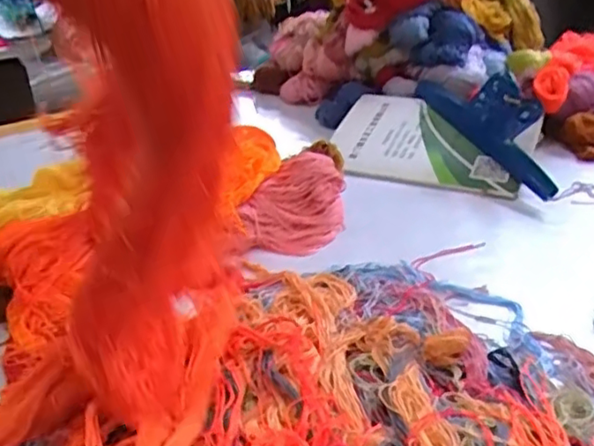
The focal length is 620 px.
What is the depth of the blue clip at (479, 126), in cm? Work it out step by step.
Edges: (421, 81), (555, 195)
Actual size ≈ 27.4 cm
Size in pixels = sqrt((555 - 421)^2 + (195 - 81)^2) = 176 px
Depth = focal length * actual size / size in pixels = 620 * 27.4 / 176 = 96.5 cm
